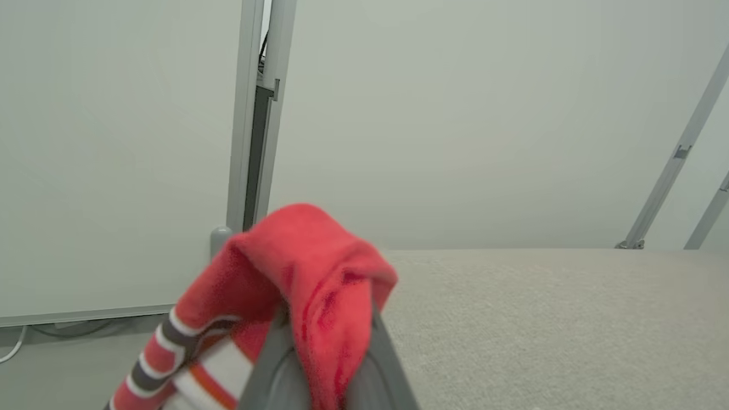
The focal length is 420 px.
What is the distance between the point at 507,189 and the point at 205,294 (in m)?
0.956

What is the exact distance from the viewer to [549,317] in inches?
16.21

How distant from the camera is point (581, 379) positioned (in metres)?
0.330

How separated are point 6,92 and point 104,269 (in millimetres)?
298

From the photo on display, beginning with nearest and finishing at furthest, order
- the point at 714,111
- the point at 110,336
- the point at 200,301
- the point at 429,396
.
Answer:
the point at 200,301, the point at 429,396, the point at 110,336, the point at 714,111

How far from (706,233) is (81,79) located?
1.459 metres

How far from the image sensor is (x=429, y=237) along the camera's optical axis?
36.90 inches

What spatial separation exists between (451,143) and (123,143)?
0.586 meters

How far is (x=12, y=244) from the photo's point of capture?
58.1 cm

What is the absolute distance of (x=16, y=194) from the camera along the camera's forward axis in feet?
1.837

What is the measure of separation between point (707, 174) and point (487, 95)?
0.739m

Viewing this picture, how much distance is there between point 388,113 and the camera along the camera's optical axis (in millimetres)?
765

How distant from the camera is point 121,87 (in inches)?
22.41

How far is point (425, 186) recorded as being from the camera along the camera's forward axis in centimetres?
87.1

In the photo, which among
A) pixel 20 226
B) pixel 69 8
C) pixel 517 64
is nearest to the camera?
pixel 69 8

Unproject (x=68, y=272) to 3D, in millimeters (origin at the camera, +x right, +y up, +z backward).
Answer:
(-487, -108, -634)

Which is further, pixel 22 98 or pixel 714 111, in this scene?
pixel 714 111

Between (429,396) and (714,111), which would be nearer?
(429,396)

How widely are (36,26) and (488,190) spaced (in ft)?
2.772

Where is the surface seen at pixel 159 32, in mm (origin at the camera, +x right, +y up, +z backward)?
(-282, 237, -564)

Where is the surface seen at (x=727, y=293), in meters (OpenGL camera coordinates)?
(0.487, -0.118, -0.568)

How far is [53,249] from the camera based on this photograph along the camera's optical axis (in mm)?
610

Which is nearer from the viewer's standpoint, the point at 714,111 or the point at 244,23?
the point at 244,23
